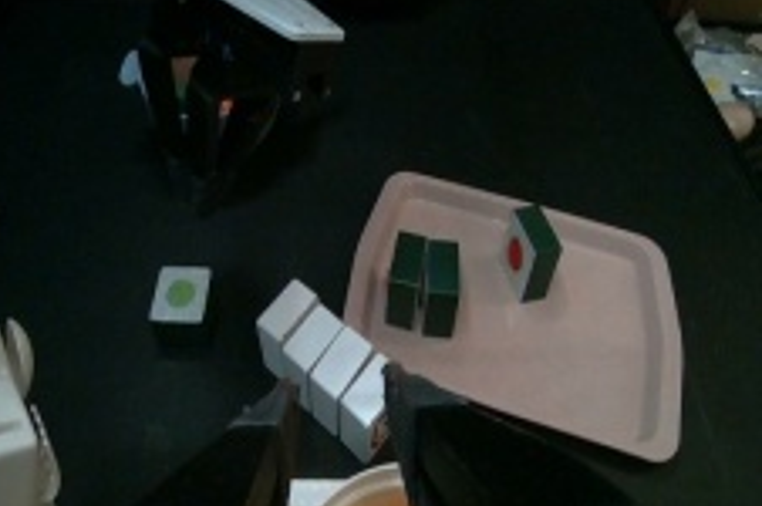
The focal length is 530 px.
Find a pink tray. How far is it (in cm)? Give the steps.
Position in the image: (574, 352)
Endpoints: (360, 251), (682, 361)
Size in the image = sqrt((682 - 360)^2 + (361 - 251)^2) = 340 px
Actual size ≈ 24.4 cm
Distance = focal length * actual size / size in the image = 530 * 24.4 / 340 = 38.0 cm
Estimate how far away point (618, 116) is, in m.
0.526
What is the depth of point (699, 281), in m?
0.423
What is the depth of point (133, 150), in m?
0.515
